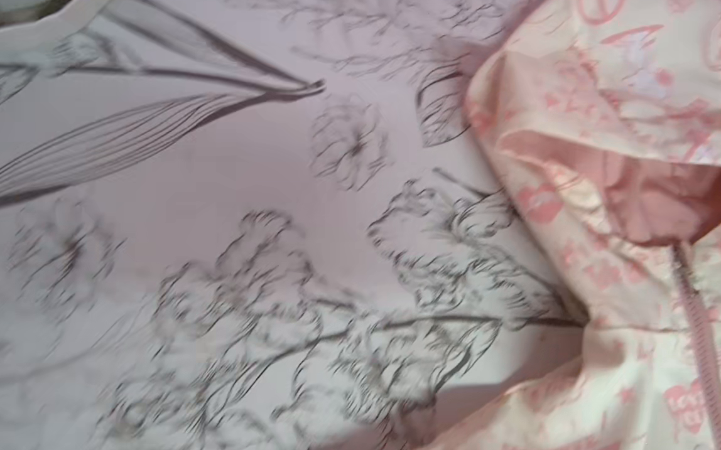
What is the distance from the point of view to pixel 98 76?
27.5 centimetres

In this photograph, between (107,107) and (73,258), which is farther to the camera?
(107,107)

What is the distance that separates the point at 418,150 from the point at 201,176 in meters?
0.139

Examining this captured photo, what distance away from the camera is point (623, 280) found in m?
0.232

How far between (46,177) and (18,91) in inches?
2.14

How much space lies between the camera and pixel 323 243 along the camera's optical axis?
0.260m

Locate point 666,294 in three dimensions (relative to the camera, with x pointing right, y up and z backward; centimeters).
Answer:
(19.8, -4.2, -26.1)

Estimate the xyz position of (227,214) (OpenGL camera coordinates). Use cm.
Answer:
(-7.9, 0.4, -25.8)

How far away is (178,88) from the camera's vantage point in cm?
28.0

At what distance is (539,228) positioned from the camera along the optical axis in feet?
0.809

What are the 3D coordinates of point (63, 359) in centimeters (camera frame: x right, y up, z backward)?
(-15.3, -6.6, -22.0)

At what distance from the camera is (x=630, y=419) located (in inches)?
8.27

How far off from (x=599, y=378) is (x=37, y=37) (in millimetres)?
371

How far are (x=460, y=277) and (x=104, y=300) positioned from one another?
0.205 m

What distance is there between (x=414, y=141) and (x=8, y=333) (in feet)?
0.828

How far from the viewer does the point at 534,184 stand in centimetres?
25.2

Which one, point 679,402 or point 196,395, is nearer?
point 196,395

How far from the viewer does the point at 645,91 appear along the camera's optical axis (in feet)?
1.032

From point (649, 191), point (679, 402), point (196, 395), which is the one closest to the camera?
point (196, 395)

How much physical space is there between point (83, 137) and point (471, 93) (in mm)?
240

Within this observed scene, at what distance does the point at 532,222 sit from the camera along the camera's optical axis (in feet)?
0.820

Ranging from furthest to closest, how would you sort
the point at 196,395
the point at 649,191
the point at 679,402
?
1. the point at 649,191
2. the point at 679,402
3. the point at 196,395

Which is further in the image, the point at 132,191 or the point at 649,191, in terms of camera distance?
the point at 649,191
